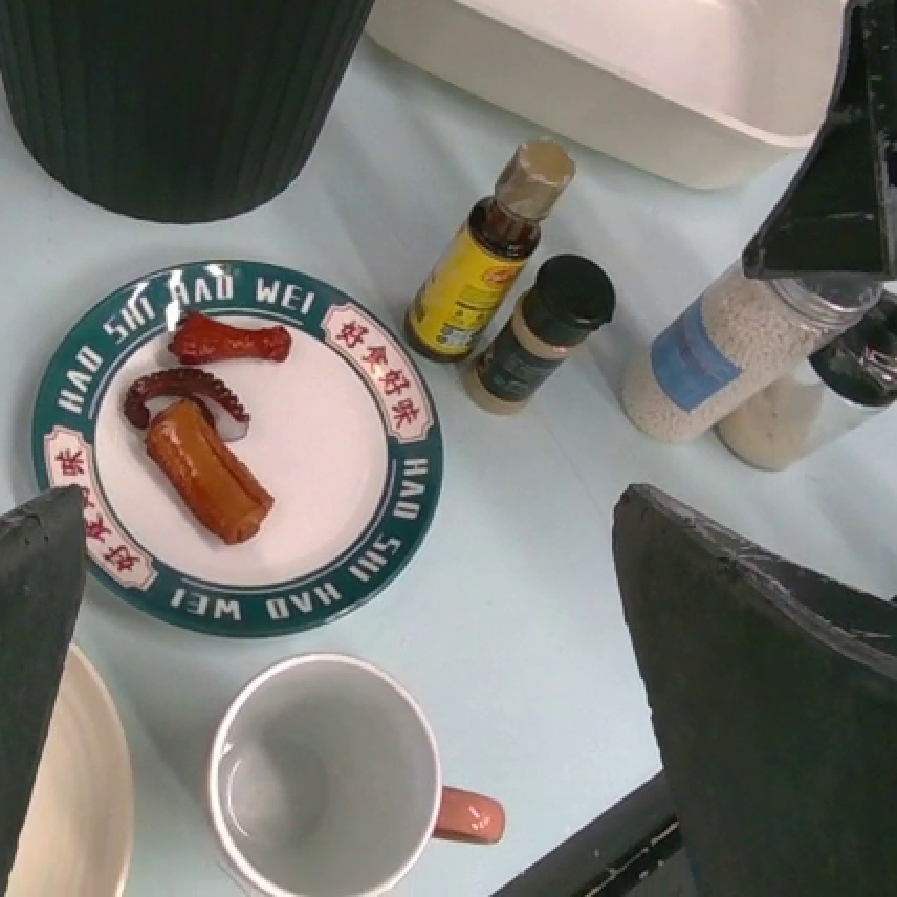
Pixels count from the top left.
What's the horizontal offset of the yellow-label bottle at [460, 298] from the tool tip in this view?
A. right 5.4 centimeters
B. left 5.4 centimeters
A
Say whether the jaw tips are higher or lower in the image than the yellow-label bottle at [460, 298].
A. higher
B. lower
B
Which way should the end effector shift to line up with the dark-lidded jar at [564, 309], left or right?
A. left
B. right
B
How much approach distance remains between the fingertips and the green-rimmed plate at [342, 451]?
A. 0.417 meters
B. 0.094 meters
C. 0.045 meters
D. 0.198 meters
D
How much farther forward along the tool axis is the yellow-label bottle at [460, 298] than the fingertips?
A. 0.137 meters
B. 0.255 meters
B
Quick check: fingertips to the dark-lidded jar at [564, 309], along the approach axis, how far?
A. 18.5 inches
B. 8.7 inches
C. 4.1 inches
B
